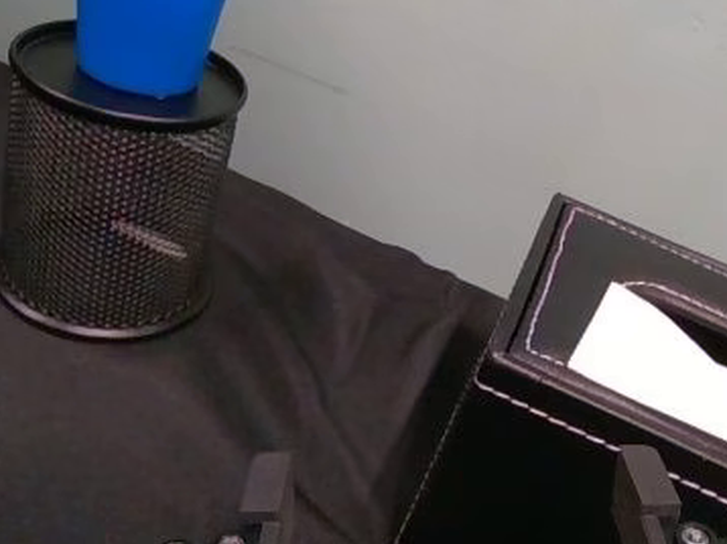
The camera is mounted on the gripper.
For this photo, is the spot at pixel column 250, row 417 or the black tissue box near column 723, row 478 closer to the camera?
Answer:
the black tissue box near column 723, row 478
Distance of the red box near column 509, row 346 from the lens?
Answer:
I can't tell, because I don't see any red box.
